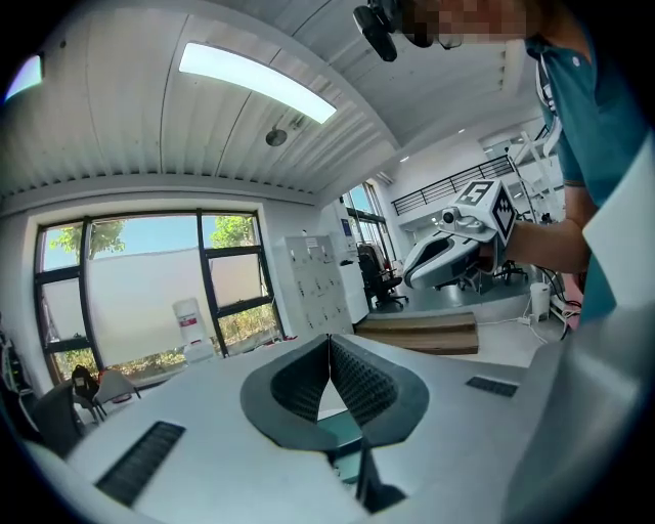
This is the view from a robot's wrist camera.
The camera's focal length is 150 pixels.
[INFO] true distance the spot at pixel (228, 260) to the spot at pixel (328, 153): 8.2 ft
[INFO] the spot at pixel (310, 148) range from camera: 6.9 ft
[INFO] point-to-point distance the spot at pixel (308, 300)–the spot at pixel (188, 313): 5.3 ft
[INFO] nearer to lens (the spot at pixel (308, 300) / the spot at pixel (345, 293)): the spot at pixel (308, 300)
